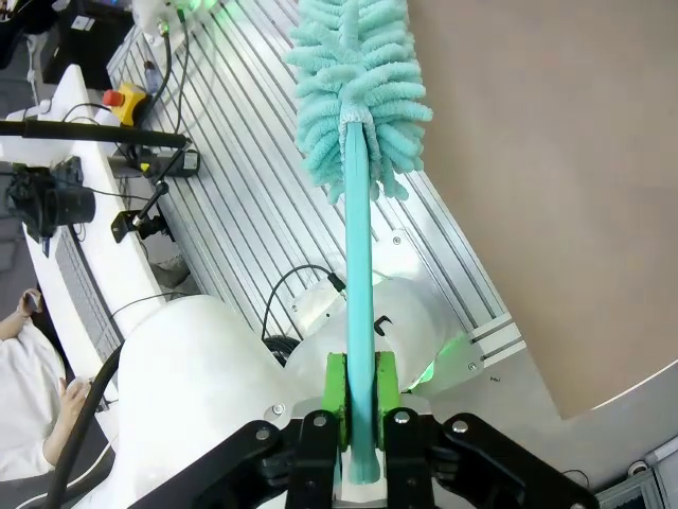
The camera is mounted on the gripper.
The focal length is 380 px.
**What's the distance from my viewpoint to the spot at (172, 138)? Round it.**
approx. 54 centimetres

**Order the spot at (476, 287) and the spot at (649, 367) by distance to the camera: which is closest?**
the spot at (649, 367)

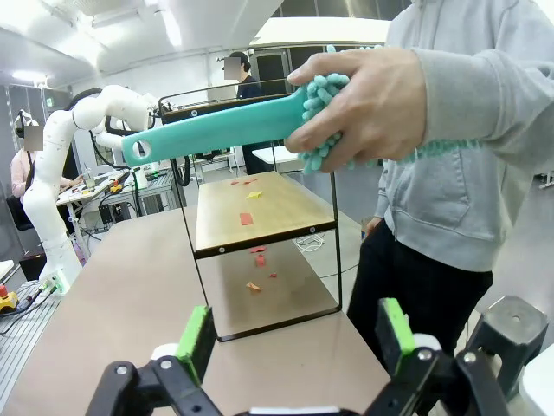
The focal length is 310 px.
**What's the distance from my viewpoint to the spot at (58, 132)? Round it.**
approx. 80 centimetres

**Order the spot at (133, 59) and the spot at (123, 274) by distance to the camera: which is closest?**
the spot at (123, 274)

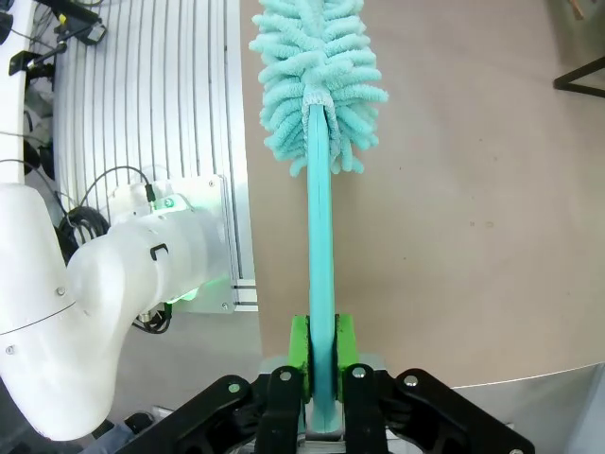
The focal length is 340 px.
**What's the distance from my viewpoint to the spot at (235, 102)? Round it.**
approx. 52 centimetres

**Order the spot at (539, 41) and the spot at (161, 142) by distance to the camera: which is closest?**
the spot at (539, 41)

